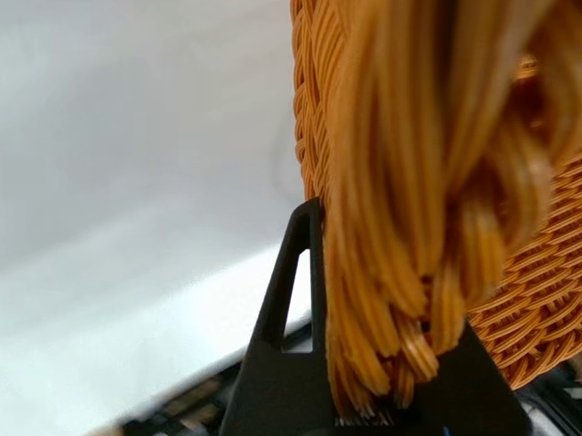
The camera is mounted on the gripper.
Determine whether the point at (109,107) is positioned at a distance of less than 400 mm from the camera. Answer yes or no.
Yes
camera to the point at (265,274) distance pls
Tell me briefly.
The point at (265,274) sits about 304 mm away.
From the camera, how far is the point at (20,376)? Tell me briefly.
Estimated at 266 mm.
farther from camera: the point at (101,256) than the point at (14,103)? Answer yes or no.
Yes
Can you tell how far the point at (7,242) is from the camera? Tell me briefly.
212 mm, roughly.
